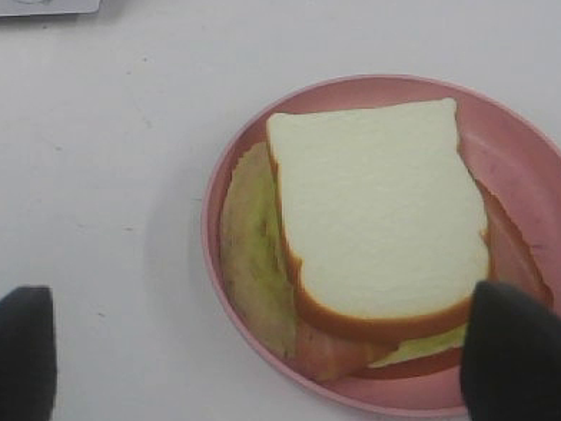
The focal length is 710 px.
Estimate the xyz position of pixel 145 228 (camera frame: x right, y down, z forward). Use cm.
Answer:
(-8.0, 1.0, 42.3)

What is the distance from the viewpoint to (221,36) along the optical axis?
0.52m

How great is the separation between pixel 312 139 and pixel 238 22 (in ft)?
0.58

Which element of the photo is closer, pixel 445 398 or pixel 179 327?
pixel 445 398

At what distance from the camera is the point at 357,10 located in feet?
1.75

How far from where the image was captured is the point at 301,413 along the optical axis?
362 mm

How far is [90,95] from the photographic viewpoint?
19.08 inches

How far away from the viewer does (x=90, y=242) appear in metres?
0.42

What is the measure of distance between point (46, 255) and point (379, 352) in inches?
7.80

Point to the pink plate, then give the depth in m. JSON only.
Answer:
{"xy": [545, 194], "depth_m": 0.415}

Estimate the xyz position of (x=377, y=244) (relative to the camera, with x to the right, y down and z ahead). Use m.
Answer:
(0.047, 0.016, 0.351)

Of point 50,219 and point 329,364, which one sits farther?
point 50,219

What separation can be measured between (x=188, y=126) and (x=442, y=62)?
0.18 m

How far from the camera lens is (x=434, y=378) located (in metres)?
0.36

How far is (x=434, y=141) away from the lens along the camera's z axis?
387 millimetres

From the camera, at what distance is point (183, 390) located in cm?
36.8

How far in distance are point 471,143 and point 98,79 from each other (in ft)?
0.84

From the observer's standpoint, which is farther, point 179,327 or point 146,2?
point 146,2
